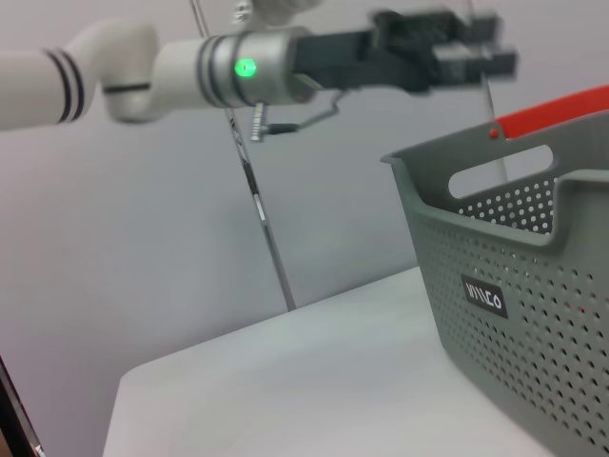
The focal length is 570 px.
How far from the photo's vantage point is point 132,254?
0.77m

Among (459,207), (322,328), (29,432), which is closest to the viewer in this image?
(459,207)

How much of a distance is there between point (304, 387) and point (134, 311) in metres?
0.32

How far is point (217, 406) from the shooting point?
1.932ft

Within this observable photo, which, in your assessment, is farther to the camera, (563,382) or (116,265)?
(116,265)

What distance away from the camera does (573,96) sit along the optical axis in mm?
568

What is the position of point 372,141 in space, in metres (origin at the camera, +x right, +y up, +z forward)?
(0.085, 0.122, 0.793)

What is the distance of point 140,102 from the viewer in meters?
0.51

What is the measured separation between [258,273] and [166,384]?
0.635ft

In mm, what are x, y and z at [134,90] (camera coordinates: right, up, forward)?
(-154, 121, 506)

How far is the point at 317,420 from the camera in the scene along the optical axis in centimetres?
50.7

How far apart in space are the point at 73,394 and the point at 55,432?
6.3cm

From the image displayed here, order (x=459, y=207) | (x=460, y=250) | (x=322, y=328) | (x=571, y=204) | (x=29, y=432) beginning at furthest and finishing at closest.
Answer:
(x=29, y=432) → (x=322, y=328) → (x=459, y=207) → (x=460, y=250) → (x=571, y=204)

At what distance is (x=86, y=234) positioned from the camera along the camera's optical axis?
29.60 inches

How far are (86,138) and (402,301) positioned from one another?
0.44 meters

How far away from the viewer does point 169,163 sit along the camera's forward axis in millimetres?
749

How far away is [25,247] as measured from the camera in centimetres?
74.4

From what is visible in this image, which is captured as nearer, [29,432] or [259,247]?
[259,247]

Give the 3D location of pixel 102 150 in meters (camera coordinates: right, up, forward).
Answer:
(-0.263, 0.100, 0.732)

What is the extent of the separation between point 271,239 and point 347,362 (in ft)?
0.82

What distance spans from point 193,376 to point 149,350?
0.462ft

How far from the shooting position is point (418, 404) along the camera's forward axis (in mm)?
484

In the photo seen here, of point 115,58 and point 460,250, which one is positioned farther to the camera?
point 115,58
